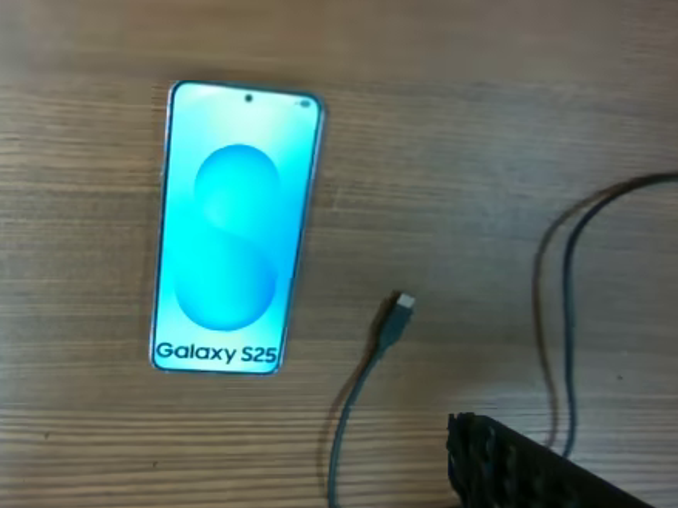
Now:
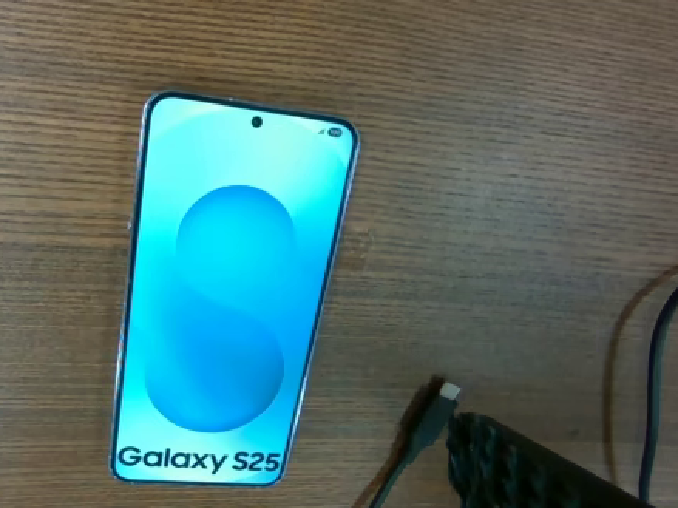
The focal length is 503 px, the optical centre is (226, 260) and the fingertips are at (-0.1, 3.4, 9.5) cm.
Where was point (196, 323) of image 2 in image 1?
[211, 247]
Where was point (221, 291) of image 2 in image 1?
[228, 223]
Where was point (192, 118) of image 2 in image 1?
[202, 97]
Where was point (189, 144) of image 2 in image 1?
[201, 116]
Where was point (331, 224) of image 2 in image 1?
[305, 172]
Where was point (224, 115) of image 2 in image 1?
[225, 94]
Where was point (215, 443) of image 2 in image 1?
[227, 340]
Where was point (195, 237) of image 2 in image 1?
[207, 183]
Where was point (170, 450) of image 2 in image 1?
[194, 345]
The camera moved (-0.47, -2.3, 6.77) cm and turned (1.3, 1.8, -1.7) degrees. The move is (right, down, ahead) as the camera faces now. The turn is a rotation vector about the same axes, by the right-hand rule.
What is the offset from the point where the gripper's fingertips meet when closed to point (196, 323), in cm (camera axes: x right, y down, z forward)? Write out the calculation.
Match in image 1: (211, 247)
Lens distortion: small
Without the rotation = (211, 247) rotated by (-1.3, -1.8, 1.7) degrees = (195, 258)
Shift in y = 258 - 323 = -65 px
Pixels from centre = 258 - 260 = -2 px
Depth = (focal length × move down - pixels from centre × move ahead) / shift = (503 × (-2.3) - (-2) × 6.77) / (-65) = (-1156.9 - (-13.54)) / (-65) = -1143.36 / (-65) = 17.6 cm
Right of the camera = (x - centre x) × depth / focal length = (196 - 226) × 17.6 / 503 = -1.0 cm
Down from the camera = (y - centre y) × depth / focal length = (323 - 260) × 17.6 / 503 = 2.2 cm
Offset = (right, down, depth) - fingertips = (-1.0, 2.2, 17.6) - (-0.1, 3.4, 9.5) = (-0.9, -1.2, 8.1) cm
If I closed now, would that point be between the fingertips? no
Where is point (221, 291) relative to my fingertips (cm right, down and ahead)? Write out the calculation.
Match in image 1: (228, 223)
Lens distortion: small
Without the rotation = (228, 223) rotated by (-1.3, -1.8, 1.7) degrees = (213, 234)
Shift in y = 234 - 291 = -57 px
Pixels from centre = 234 - 260 = -26 px
Depth = (focal length × move down - pixels from centre × move ahead) / shift = (503 × (-2.3) - (-26) × 6.77) / (-57) = (-1156.9 - (-176.02)) / (-57) = -980.88 / (-57) = 17.2 cm
Right of the camera = (x - centre x) × depth / focal length = (221 - 226) × 17.2 / 503 = -0.2 cm
Down from the camera = (y - centre y) × depth / focal length = (291 - 260) × 17.2 / 503 = 1.1 cm
Offset = (right, down, depth) - fingertips = (-0.2, 1.1, 17.2) - (-0.1, 3.4, 9.5) = (-0.1, -2.3, 7.7) cm
If I closed now, would that point be between the fingertips? no
